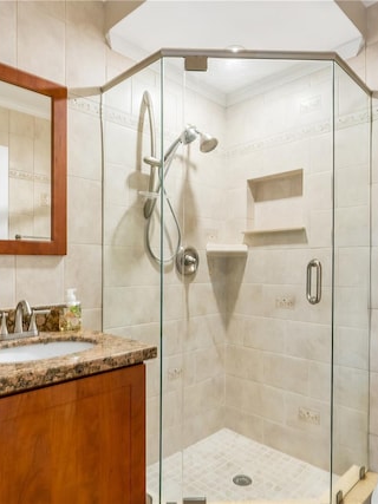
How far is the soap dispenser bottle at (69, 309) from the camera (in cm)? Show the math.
Endpoints: (70, 288), (70, 331)
Physical size ~ 18.6 cm
Size in pixels = 331 - 288 = 43 px
Focal length ~ 370 px
Depth = focal length * physical size / size in pixels = 370 * 18.6 / 43 = 160.0 cm
